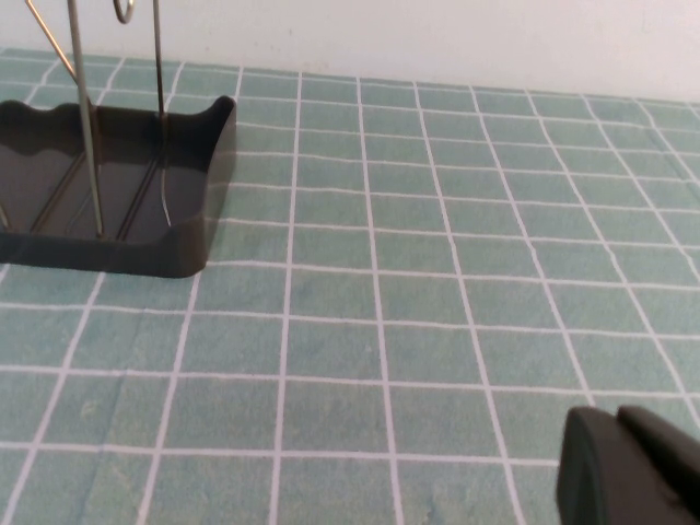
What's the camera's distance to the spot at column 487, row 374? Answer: 31.2 cm.
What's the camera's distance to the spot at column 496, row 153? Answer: 46.8 cm.
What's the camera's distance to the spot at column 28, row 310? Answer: 31.2 cm.
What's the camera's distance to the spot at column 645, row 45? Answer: 53.8 cm.
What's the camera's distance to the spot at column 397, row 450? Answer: 27.5 cm.
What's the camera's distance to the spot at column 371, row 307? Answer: 33.6 cm.
